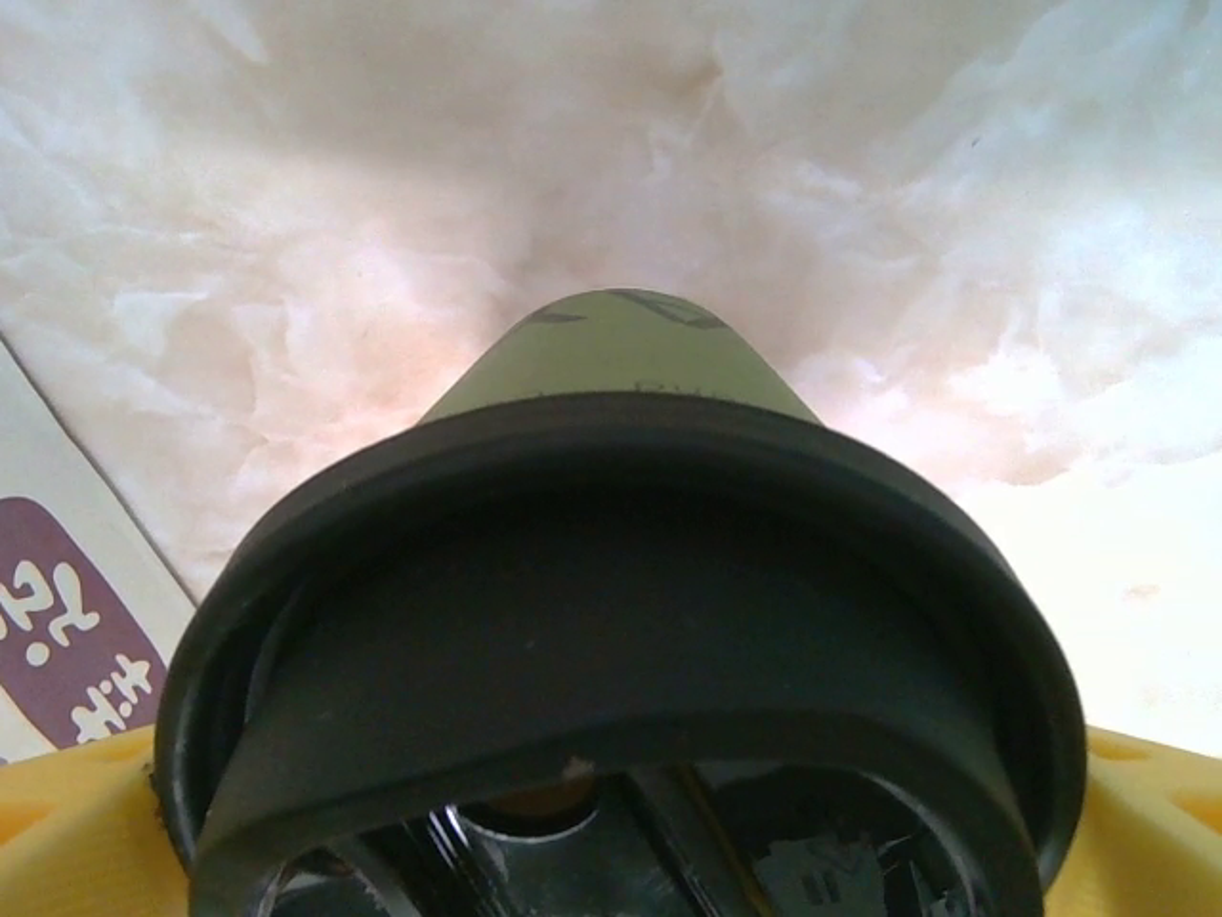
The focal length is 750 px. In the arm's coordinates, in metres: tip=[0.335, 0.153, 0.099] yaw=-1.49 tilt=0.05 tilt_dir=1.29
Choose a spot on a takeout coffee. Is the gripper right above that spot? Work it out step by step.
Takeout coffee: at (611, 574)
Where the gripper would land: (631, 455)
Offset right in the picture ~ 0.000 m
Offset up in the picture ~ 0.039 m, after correcting for the viewing angle (in raw pixels, the point is below the landing spot)
Picture right, in the arm's axes = (cos(yaw), sin(yaw)) = (cos(-1.49), sin(-1.49)) = (0.081, -0.997)
Picture up, in the arm's axes = (-sin(yaw), cos(yaw)) = (0.997, 0.081)
Move = offset right * picture right + offset up * picture up = 0.000 * (0.081, -0.997) + 0.039 * (0.997, 0.081) = (0.039, 0.003) m
New position = tip + move = (0.335, 0.153) + (0.039, 0.003) = (0.374, 0.156) m
Distance to move = sqrt(0.039**2 + 0.003**2) = 0.039 m
Lined up (within 0.02 m)? 0.039 >= 0.02, so no
